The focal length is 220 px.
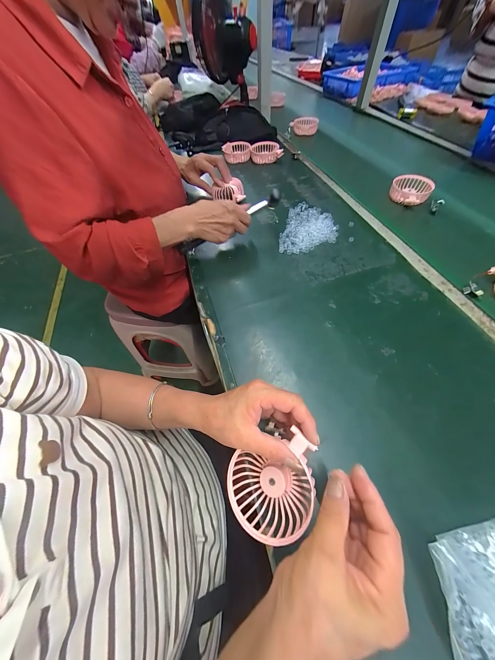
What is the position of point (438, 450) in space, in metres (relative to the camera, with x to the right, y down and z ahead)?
(0.234, 0.148, 0.266)

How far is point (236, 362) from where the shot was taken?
34.2cm

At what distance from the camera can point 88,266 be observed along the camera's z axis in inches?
14.76

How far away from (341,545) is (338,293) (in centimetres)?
34.1

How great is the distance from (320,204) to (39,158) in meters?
0.548

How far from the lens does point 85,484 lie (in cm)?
16.7

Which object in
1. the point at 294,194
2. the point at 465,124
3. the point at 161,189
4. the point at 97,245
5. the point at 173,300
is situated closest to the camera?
the point at 97,245

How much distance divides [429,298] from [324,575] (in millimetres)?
408

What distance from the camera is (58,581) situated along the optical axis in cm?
13.6

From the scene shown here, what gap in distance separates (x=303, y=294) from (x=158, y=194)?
0.369m

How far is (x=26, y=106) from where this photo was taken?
0.273 meters

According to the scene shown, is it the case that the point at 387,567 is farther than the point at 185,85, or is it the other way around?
the point at 185,85

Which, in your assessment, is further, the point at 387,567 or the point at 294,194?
the point at 294,194

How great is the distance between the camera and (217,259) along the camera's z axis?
19.49 inches

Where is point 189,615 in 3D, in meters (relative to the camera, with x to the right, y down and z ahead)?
(-0.058, 0.284, 0.215)

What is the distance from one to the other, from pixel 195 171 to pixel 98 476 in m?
0.680

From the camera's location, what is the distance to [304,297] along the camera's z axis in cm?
39.6

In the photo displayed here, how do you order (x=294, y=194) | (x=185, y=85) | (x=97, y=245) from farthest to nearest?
1. (x=185, y=85)
2. (x=294, y=194)
3. (x=97, y=245)

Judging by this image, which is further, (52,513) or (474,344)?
(474,344)

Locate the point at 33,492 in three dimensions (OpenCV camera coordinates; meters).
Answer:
(-0.143, 0.108, 0.144)

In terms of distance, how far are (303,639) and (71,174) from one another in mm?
549

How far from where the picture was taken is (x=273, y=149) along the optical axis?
0.696 m

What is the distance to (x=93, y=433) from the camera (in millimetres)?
215
